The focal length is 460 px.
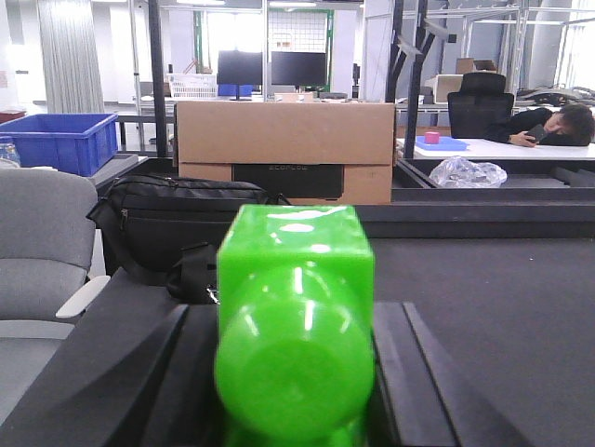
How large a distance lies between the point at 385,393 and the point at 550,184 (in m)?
2.05

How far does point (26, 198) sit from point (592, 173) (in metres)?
2.07

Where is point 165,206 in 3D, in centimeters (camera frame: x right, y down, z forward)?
(-21.5, 0.7, 81.5)

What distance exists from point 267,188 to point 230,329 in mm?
904

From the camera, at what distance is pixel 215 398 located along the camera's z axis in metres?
0.08

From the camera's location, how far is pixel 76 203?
1.20 m

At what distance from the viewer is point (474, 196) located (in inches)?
48.02

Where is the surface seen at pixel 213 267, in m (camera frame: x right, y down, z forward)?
(-0.119, 0.106, 0.742)

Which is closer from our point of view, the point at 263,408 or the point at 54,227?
the point at 263,408

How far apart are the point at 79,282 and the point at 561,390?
106.6cm

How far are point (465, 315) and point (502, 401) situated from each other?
189mm

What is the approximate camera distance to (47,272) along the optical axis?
3.943ft

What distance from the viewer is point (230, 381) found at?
7.4cm

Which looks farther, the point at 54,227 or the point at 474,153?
the point at 474,153

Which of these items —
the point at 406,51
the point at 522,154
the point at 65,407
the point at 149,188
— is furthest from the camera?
the point at 522,154

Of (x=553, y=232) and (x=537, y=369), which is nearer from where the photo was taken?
(x=537, y=369)

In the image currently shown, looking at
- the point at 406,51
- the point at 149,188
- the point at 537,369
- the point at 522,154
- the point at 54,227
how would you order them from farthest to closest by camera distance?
1. the point at 522,154
2. the point at 406,51
3. the point at 54,227
4. the point at 149,188
5. the point at 537,369

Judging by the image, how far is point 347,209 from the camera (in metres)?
0.12

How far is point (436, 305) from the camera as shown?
0.72m

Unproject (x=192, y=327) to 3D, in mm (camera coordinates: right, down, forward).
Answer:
(-19, 26, 94)

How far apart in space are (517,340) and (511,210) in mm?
421

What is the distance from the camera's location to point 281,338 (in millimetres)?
73

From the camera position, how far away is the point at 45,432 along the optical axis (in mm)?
65
